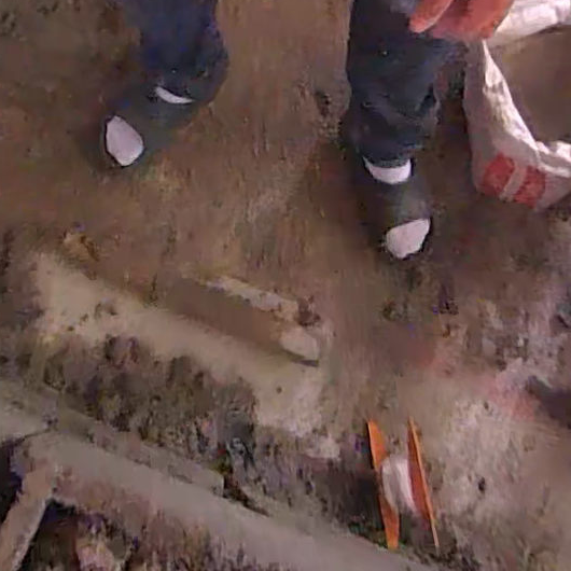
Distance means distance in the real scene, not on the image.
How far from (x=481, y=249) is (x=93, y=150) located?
68.0cm

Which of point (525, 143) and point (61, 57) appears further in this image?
point (61, 57)

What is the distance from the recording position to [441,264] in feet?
3.529

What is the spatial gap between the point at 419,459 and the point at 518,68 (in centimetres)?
64.9

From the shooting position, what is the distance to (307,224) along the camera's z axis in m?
1.078

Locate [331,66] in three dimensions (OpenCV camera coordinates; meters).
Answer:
(0.085, -0.404, 1.146)

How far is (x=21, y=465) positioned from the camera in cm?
55.9

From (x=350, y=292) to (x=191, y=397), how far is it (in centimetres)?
29.9

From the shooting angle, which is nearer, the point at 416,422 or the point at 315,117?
the point at 416,422

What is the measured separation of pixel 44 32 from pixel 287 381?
75.5 centimetres

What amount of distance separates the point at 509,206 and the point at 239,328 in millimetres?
479

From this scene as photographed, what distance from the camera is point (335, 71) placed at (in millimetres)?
1144

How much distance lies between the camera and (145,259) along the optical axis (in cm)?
104.5

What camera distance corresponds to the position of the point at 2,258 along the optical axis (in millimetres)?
1004

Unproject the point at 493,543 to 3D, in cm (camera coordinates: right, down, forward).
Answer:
(28.9, 35.5, 100.9)

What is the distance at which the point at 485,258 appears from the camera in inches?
42.70

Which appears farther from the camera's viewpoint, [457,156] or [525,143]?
[457,156]

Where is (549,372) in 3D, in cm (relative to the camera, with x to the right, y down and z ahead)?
(40.7, 12.7, 107.9)

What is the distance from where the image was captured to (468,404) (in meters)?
1.055

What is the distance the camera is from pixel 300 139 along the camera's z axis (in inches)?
43.65

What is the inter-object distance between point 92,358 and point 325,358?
0.361 meters
